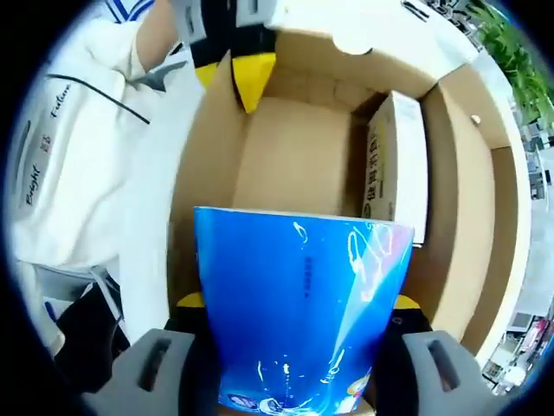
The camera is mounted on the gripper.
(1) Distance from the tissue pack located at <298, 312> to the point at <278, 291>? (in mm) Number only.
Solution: 11
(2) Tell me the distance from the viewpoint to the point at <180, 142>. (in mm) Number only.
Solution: 165
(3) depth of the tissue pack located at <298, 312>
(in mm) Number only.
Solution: 60
